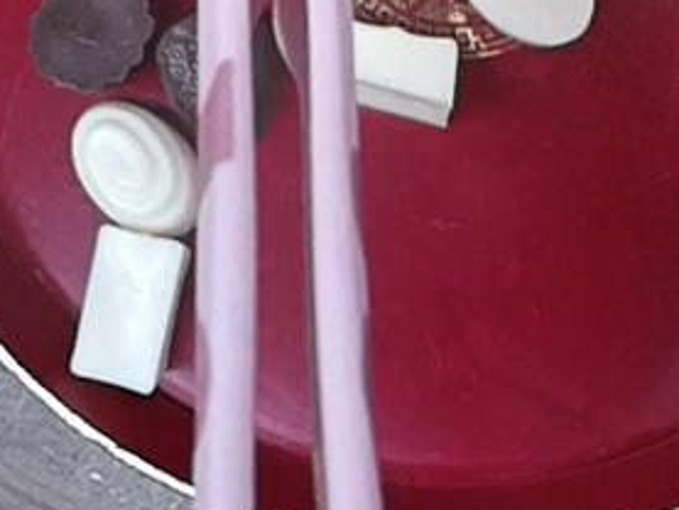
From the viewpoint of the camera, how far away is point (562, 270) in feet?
0.66

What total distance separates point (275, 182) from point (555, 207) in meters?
0.07

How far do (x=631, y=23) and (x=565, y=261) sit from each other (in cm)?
6.4

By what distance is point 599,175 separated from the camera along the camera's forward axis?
20.1cm

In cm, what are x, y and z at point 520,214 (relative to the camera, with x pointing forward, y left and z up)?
(20.2, -4.4, 1.0)

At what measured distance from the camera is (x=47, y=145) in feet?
0.68

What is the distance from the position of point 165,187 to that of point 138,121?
0.057 feet

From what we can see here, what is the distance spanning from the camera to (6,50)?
207 millimetres

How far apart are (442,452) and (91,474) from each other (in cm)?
9.2

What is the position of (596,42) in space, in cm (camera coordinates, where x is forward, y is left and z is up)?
(20.1, -6.5, 5.5)

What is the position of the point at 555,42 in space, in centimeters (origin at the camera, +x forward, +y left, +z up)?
(18.4, -4.9, 4.9)

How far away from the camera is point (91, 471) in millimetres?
209

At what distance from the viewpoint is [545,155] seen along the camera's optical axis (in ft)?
0.66

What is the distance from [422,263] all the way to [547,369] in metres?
0.04

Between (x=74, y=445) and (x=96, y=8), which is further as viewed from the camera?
(x=74, y=445)

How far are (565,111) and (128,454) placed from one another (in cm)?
13.3

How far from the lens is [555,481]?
0.20m

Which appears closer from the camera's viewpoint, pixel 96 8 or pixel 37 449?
pixel 96 8

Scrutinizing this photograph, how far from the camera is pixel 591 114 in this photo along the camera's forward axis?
0.660 feet

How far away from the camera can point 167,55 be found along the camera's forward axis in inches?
7.39
